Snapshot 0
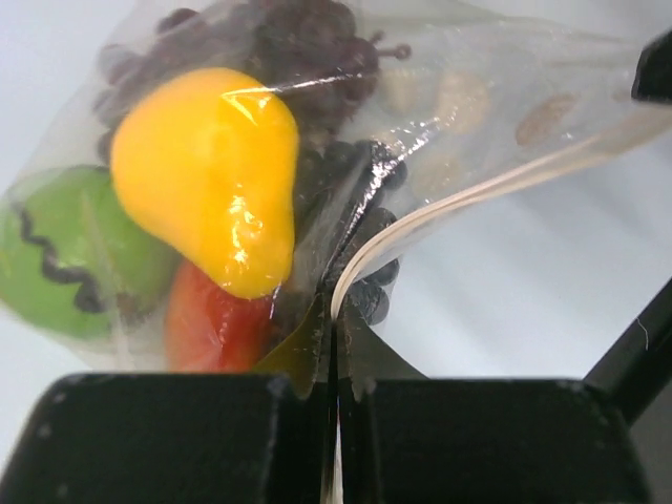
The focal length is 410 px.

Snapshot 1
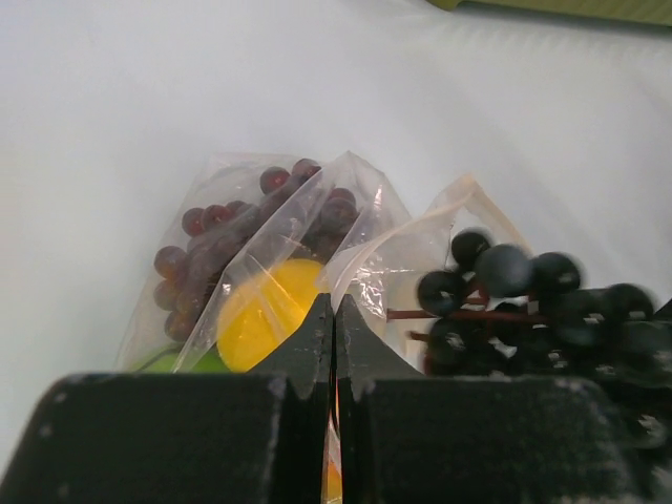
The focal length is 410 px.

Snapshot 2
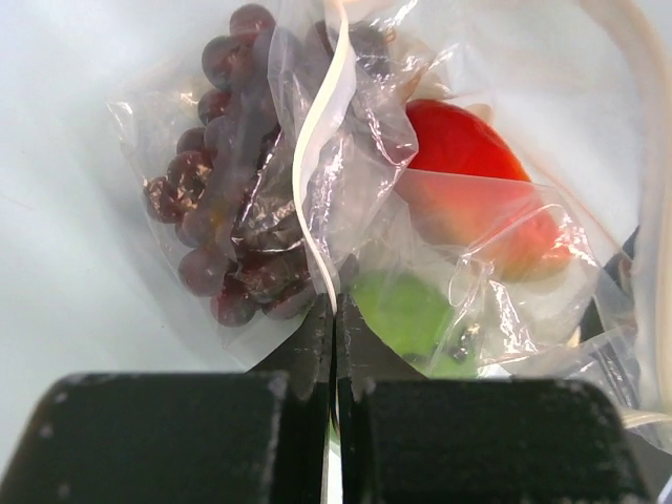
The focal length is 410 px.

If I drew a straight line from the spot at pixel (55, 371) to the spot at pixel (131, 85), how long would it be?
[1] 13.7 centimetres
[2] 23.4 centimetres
1
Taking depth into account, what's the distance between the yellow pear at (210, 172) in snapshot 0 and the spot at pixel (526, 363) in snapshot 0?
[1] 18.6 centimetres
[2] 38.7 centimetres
1
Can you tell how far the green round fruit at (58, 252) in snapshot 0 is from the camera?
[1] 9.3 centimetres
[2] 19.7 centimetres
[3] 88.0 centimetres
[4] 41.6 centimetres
2
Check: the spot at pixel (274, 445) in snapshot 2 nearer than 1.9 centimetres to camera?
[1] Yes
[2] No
2
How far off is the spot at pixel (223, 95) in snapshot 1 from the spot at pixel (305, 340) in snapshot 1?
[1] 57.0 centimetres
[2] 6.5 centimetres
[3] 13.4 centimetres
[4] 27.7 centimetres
4
